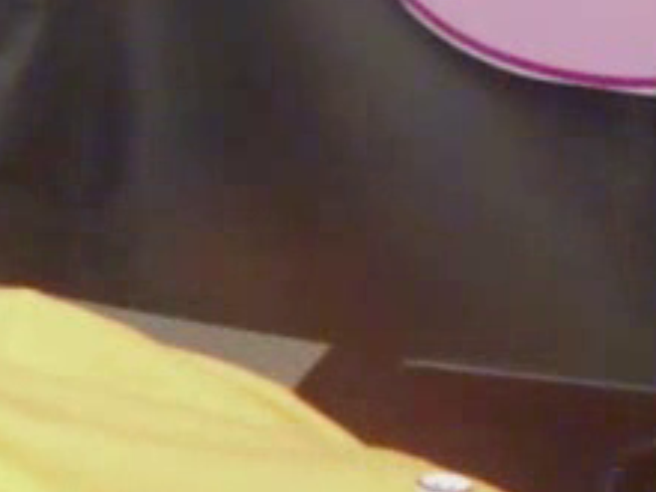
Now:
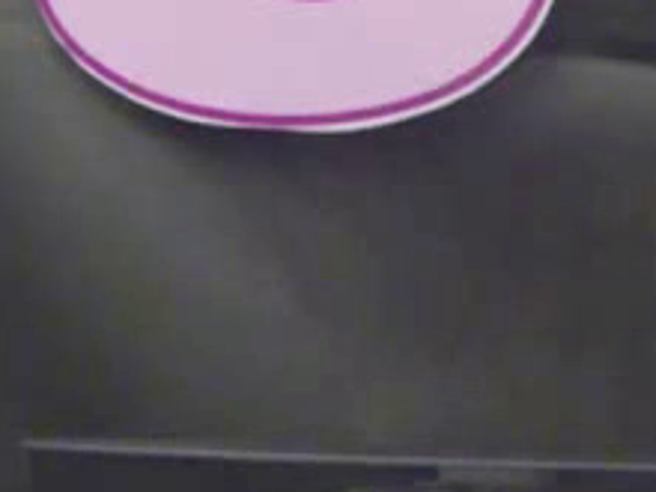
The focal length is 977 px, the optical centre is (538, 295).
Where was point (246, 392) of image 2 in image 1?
[544, 330]
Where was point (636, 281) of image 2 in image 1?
out of view
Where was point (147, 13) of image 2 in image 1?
out of view
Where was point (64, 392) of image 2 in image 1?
[364, 318]
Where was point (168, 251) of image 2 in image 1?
[488, 195]
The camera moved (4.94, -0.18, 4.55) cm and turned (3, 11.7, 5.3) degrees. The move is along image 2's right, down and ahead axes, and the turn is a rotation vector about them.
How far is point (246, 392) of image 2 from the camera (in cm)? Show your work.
Match in image 1: (544, 330)
Lens distortion: too large to triangulate
Depth ~ 50.4 cm
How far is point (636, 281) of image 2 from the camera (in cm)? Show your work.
Match in image 1: out of view, so can't triangulate
Depth ~ 48.0 cm
